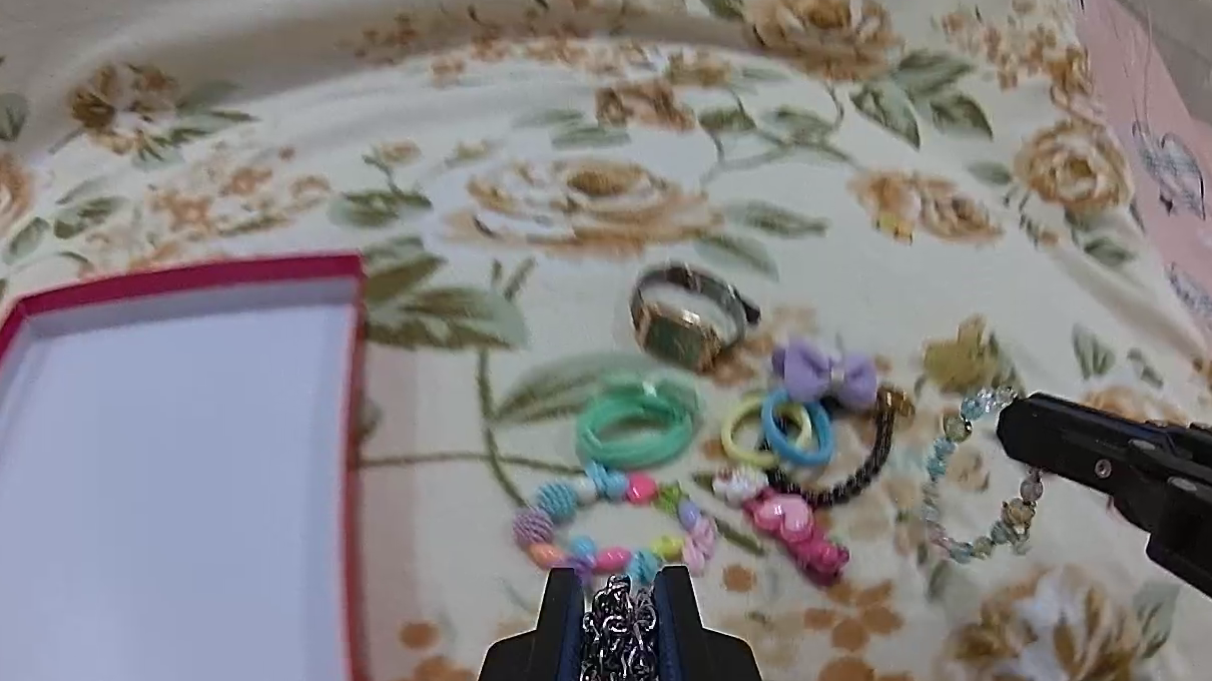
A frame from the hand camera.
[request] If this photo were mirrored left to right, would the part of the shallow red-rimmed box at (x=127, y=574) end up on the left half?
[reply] No
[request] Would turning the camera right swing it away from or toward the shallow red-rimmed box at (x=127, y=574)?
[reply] Away from
